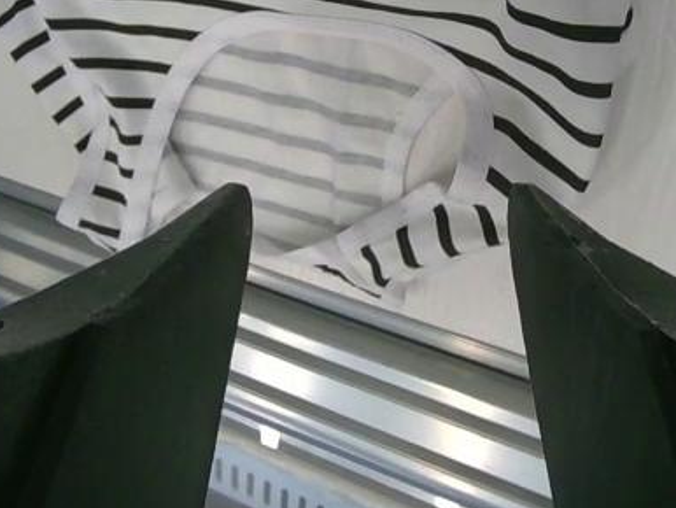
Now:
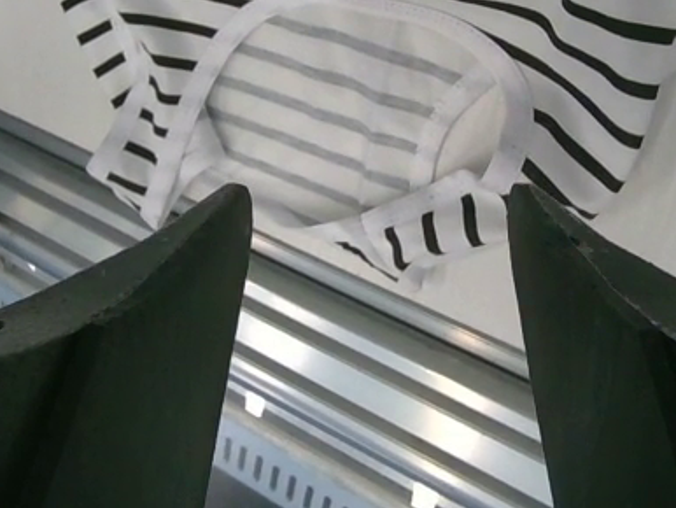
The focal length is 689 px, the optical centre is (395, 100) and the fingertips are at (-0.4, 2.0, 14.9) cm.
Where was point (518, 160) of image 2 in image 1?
[482, 169]
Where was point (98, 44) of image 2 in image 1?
[54, 91]
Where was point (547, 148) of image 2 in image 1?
[509, 154]
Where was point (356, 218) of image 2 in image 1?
[332, 239]
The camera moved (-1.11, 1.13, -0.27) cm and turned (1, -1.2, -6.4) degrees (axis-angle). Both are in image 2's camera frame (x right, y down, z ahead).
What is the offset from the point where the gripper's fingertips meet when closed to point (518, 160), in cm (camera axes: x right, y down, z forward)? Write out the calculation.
Match in image 1: (482, 169)
Lens distortion: small
Corrected for the turn = (482, 169) rotated by (-1, 1.2, 6.4) degrees = (488, 191)
Parallax in y = 191 - 160 = 31 px
Pixels from centre = 191 - 100 = 91 px
Depth = (focal length * move down - pixels from centre * move ahead) / parallax = (689 * 1.13 - 91 * (-0.27)) / 31 = (778.57 - (-24.57)) / 31 = 803.14 / 31 = 25.9 cm
Right of the camera = (x - centre x) * depth / focal length = (518 - 395) * 25.9 / 689 = 4.6 cm
Down from the camera = (y - centre y) * depth / focal length = (160 - 100) * 25.9 / 689 = 2.3 cm
From the fingertips = (right, down, depth) - fingertips = (4.6, 2.3, 25.9) - (-0.4, 2.0, 14.9) = (5.0, 0.3, 11.0) cm
If I closed now, would that point be between the fingertips? no
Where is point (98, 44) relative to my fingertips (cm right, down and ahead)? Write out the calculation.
Match in image 1: (54, 91)
Lens distortion: small
Corrected for the turn = (54, 91) rotated by (-1, 1.2, 6.4) degrees = (74, 66)
Parallax in x = 74 - 98 = -24 px
Pixels from centre = 74 - 395 = -321 px
Depth = (focal length * move right - pixels from centre * move ahead) / parallax = (689 * (-1.11) - (-321) * (-0.27)) / (-24) = (-764.79 - 86.67) / (-24) = -851.46 / (-24) = 35.5 cm
Right of the camera = (x - centre x) * depth / focal length = (98 - 395) * 35.5 / 689 = -15.3 cm
Down from the camera = (y - centre y) * depth / focal length = (44 - 100) * 35.5 / 689 = -2.9 cm
From the fingertips = (right, down, depth) - fingertips = (-15.3, -2.9, 35.5) - (-0.4, 2.0, 14.9) = (-14.9, -4.9, 20.6) cm
If I closed now, would that point be between the fingertips? no
